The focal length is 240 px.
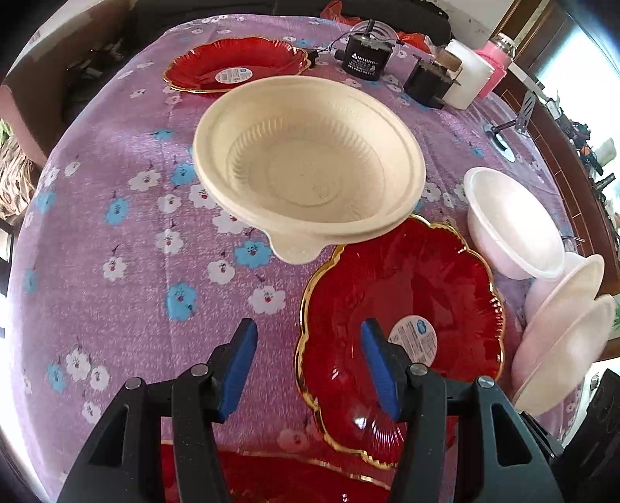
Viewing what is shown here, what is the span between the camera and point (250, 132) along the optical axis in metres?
0.150

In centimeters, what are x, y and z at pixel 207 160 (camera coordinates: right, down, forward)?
(-5.4, -5.3, 10.9)

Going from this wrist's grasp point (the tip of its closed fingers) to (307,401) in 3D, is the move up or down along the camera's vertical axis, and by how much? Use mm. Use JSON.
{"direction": "down", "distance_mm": 33}

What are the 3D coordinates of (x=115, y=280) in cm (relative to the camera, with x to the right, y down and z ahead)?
(-13.1, 1.3, 12.2)

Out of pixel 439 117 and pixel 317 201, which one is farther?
pixel 439 117

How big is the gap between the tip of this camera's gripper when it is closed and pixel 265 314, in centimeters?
2.7

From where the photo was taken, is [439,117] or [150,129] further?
[439,117]

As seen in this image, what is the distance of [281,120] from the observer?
16.1 centimetres

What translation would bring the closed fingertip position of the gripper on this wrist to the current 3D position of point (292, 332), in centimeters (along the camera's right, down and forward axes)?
(-1.0, 0.8, 0.7)

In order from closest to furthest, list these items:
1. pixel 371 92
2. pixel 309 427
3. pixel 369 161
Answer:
1. pixel 309 427
2. pixel 369 161
3. pixel 371 92

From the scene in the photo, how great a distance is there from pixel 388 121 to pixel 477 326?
171 mm

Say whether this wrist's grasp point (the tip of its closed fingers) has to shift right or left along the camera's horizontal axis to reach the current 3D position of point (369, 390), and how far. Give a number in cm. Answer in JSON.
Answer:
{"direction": "right", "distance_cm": 3.8}

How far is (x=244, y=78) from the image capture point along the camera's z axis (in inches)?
7.91

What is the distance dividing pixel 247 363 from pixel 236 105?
0.156 meters

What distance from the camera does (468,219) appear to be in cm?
18.2

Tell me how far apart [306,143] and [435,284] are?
0.150m

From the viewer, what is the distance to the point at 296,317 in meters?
0.141

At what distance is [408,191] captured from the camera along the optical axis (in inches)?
5.04

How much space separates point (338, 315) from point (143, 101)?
28.8 cm

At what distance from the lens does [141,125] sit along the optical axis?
0.517ft

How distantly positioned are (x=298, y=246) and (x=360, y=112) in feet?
0.424

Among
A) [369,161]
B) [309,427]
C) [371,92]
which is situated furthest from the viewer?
[371,92]

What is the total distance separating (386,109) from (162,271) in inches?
7.71

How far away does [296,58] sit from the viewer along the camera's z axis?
0.650ft

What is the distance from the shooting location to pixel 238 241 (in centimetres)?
14.8

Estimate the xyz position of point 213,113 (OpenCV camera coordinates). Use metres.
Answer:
(-0.060, -0.093, 0.120)

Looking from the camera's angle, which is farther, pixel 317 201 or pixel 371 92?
pixel 371 92
